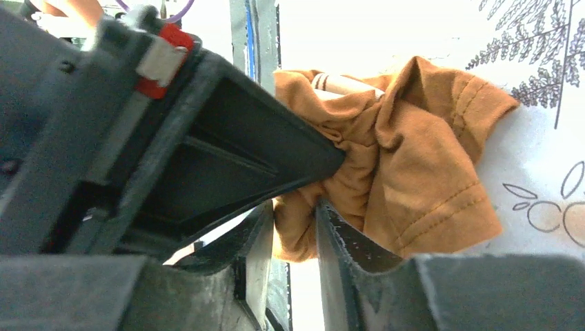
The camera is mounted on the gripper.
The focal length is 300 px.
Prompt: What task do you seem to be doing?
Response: Handling a piece of cloth

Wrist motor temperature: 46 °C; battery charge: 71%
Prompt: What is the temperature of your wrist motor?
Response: My wrist motor is at 46 °C.

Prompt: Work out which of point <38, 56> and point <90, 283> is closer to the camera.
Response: Point <90, 283> is closer to the camera.

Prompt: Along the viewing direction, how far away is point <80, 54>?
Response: 8.1 cm.

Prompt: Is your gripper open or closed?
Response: Closed, on some fabric

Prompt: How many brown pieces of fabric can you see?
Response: One

